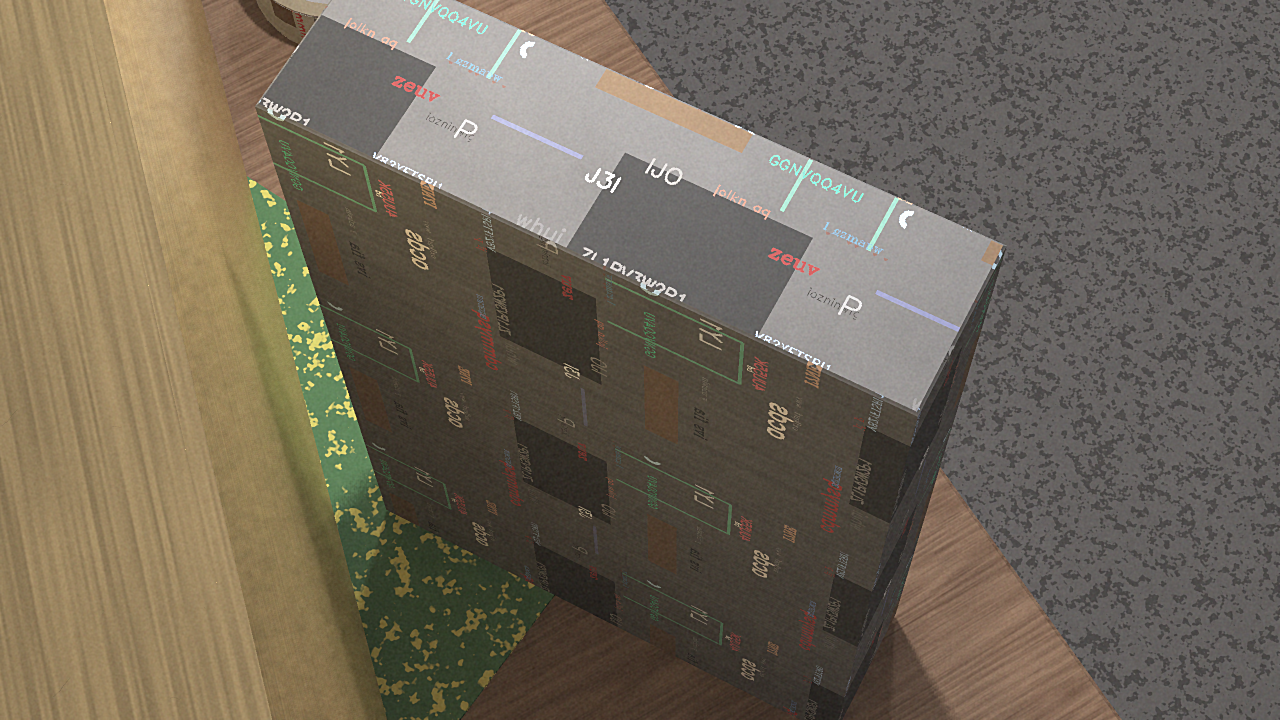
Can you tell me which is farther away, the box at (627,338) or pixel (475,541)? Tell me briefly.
For the box at (627,338) versus pixel (475,541), the deeper object is pixel (475,541).
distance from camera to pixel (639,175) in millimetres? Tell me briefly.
The z-distance from the camera to pixel (639,175) is 553 mm.
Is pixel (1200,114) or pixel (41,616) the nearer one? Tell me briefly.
Comparing how far pixel (1200,114) and pixel (41,616) are from the camera, the nearer is pixel (41,616).
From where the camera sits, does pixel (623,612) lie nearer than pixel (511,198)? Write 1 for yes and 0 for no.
0
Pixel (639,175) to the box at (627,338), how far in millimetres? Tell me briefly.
The real-world distance between pixel (639,175) and the box at (627,338) is approximately 46 mm.
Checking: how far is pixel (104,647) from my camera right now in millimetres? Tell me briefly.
The estimated depth of pixel (104,647) from the camera is 372 mm.
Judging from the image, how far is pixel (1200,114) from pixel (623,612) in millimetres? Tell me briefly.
Taking depth into account, pixel (1200,114) and pixel (623,612) are 984 mm apart.
